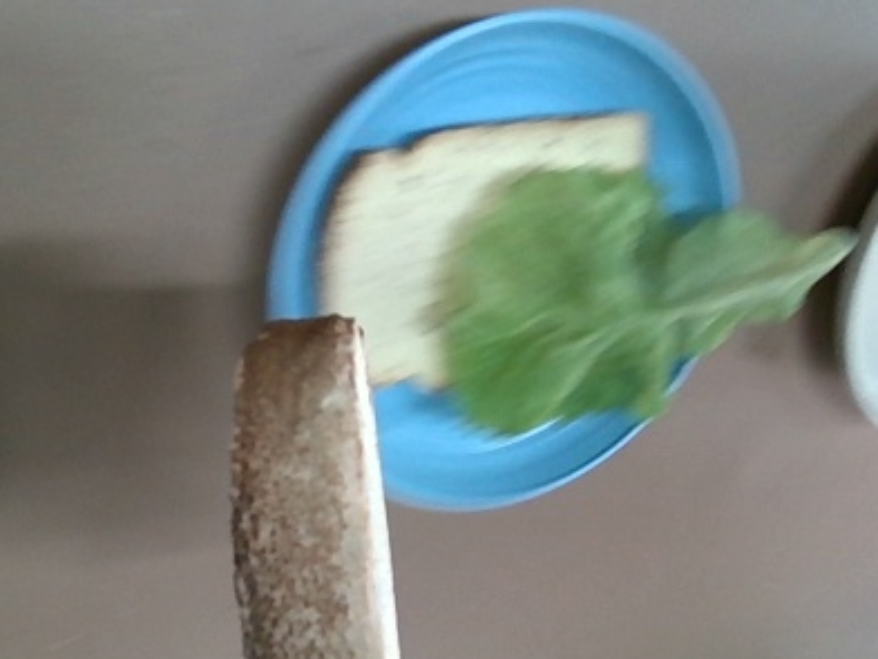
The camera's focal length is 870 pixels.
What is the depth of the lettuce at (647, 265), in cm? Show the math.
True span ≈ 9.9 cm
Endpoints: (647, 177), (647, 418)
Apparent span = 418 - 177 = 241 px
Distance from the camera = focal length × true span / apparent span = 870 × 9.9 / 241 = 35.7 cm
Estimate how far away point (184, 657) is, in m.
0.39
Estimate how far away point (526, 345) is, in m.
0.33
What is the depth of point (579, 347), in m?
0.34
